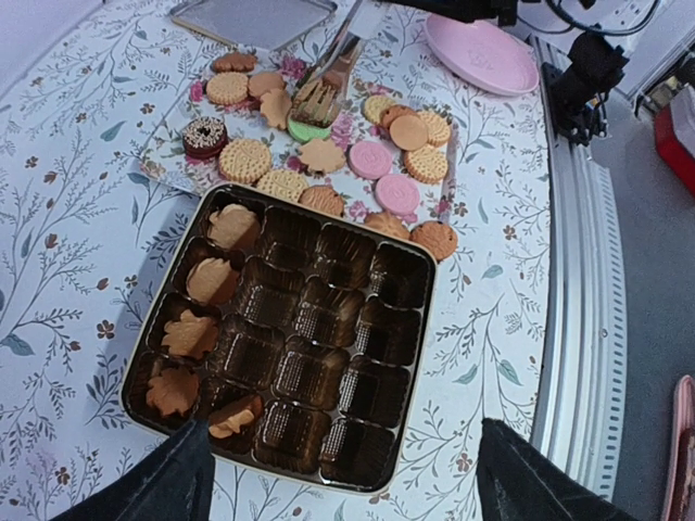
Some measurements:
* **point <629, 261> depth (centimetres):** 40.6
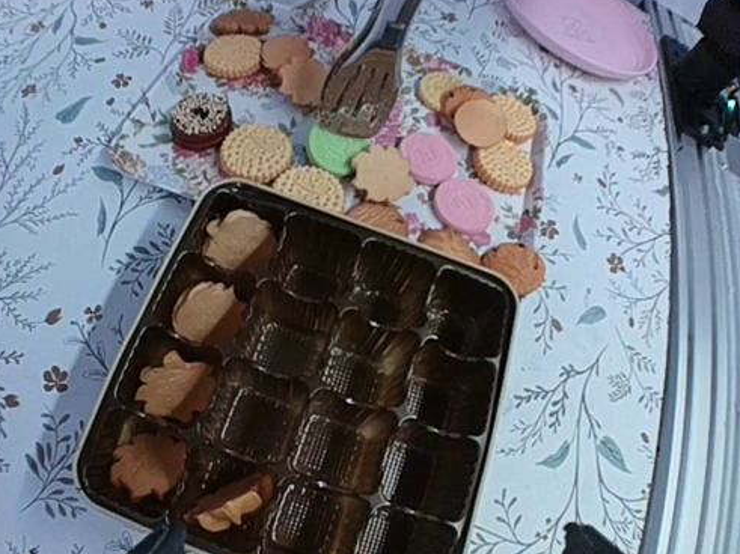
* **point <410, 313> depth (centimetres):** 28.9
